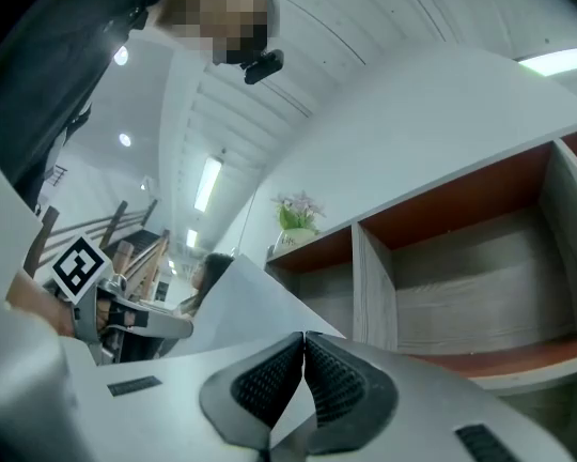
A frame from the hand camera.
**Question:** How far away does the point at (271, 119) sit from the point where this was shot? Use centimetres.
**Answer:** 164 centimetres

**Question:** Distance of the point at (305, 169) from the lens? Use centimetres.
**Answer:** 90 centimetres

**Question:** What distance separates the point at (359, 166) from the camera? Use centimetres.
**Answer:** 51 centimetres

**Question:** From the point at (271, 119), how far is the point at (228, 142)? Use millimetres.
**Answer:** 636 millimetres

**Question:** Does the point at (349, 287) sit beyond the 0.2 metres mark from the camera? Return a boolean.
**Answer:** true

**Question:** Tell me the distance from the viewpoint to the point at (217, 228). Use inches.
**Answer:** 131 inches

